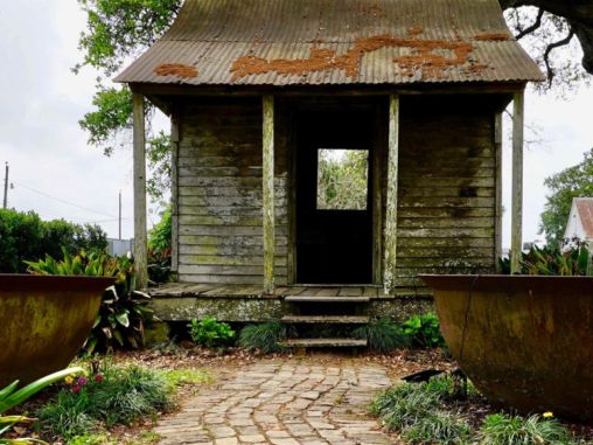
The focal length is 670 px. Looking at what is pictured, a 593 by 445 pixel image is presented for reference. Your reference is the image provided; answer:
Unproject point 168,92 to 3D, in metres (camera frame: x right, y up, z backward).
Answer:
(-1.60, 1.62, -8.68)

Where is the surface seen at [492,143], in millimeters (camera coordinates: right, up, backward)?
(2893, 1167, -9943)

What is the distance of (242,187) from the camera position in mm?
10065

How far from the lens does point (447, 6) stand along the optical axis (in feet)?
35.1

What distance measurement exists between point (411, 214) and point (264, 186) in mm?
2536

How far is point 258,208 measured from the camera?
393 inches

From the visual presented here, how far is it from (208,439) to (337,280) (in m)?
8.66

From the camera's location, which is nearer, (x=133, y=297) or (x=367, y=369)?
(x=367, y=369)

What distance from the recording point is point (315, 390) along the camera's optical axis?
5.58 metres

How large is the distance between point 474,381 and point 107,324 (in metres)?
4.74

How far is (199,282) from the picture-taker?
32.7 ft

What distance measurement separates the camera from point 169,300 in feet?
27.7

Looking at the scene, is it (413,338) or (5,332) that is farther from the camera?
(413,338)

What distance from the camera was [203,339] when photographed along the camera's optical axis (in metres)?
8.21

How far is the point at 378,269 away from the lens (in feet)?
32.0

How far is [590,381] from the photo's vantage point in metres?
3.74

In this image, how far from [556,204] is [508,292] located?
169ft

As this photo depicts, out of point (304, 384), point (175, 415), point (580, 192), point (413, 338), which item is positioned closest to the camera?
point (175, 415)

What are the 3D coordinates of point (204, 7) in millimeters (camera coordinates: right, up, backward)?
(-1445, 3397, -11001)

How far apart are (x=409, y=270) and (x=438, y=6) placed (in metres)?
4.23

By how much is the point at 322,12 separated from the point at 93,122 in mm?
7318

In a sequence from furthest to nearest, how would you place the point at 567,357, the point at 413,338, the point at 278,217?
the point at 278,217 → the point at 413,338 → the point at 567,357

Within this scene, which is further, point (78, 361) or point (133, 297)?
point (133, 297)
